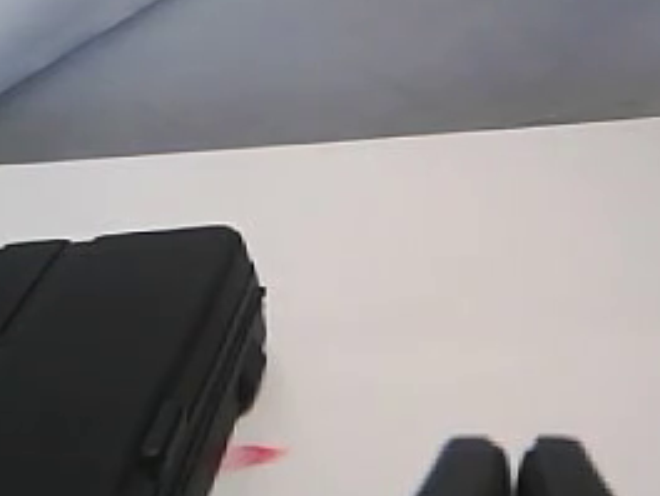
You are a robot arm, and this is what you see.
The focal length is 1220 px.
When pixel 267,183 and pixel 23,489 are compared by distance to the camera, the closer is pixel 23,489.
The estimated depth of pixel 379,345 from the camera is 544 mm.
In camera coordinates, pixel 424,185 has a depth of 677 mm.
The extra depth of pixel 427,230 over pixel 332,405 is 119 mm.
